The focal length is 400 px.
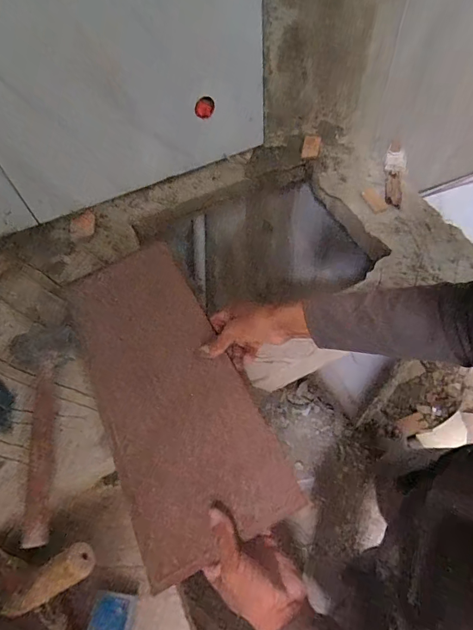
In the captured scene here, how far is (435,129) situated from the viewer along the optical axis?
1.358 m

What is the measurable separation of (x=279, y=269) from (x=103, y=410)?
0.801 metres

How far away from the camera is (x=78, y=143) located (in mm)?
737

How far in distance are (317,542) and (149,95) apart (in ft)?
4.396

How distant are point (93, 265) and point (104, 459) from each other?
1.196ft

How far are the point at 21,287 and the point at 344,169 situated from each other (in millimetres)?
677

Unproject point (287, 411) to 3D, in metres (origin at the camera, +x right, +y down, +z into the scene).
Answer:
(0.189, 0.358, 1.497)

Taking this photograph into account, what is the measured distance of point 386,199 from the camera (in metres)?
0.762

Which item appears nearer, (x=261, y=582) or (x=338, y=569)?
(x=261, y=582)

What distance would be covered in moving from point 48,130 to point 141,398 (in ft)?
1.617

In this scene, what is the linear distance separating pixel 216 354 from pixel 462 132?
4.402 feet

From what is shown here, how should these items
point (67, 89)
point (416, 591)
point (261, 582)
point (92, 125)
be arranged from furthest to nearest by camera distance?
point (92, 125), point (67, 89), point (261, 582), point (416, 591)

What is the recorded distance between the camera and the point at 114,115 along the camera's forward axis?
735mm

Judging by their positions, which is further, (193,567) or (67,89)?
(67,89)

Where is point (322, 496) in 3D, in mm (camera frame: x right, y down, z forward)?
(290, 608, 1367)

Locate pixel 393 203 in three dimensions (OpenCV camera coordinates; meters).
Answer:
(0.300, -0.214, 0.757)

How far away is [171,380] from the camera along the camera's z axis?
0.569 m

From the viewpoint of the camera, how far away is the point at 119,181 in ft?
2.712

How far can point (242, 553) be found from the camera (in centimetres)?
44.1

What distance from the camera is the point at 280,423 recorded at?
1.470m

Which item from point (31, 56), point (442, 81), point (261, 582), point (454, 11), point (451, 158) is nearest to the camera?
point (261, 582)

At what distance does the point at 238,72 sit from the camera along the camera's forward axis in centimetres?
76.2
